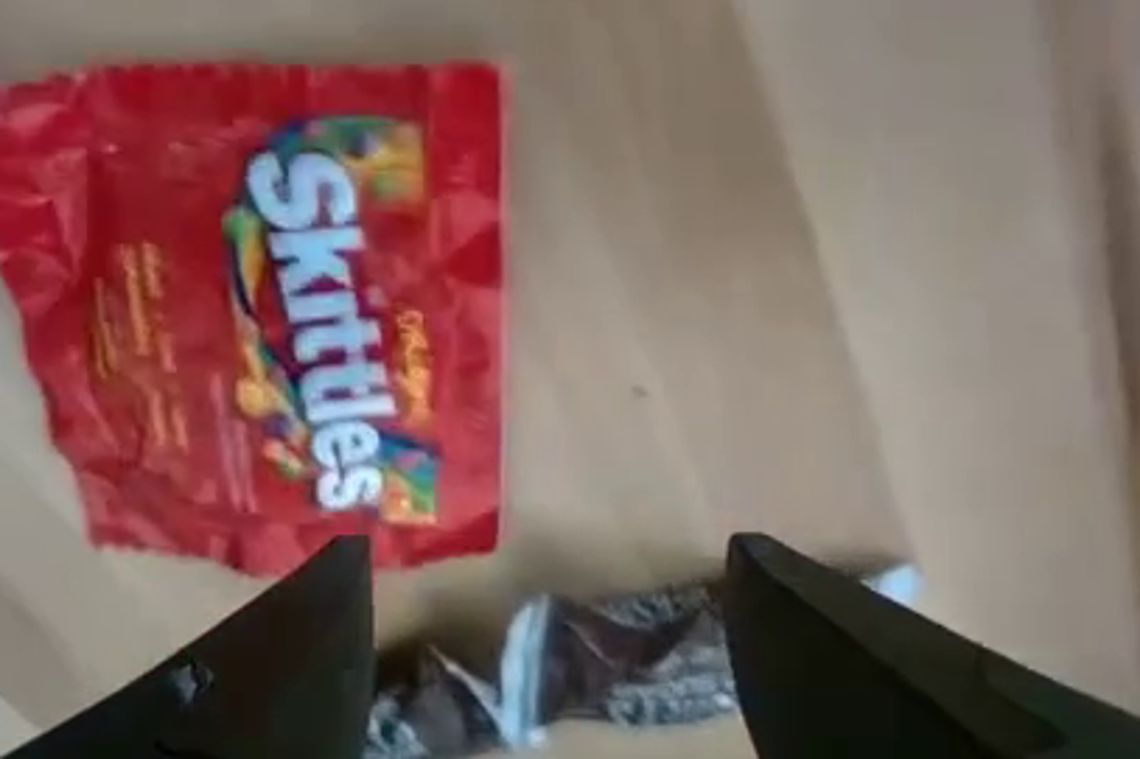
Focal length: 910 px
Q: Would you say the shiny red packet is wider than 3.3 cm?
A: Yes
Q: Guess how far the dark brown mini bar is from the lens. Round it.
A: Roughly 16 cm
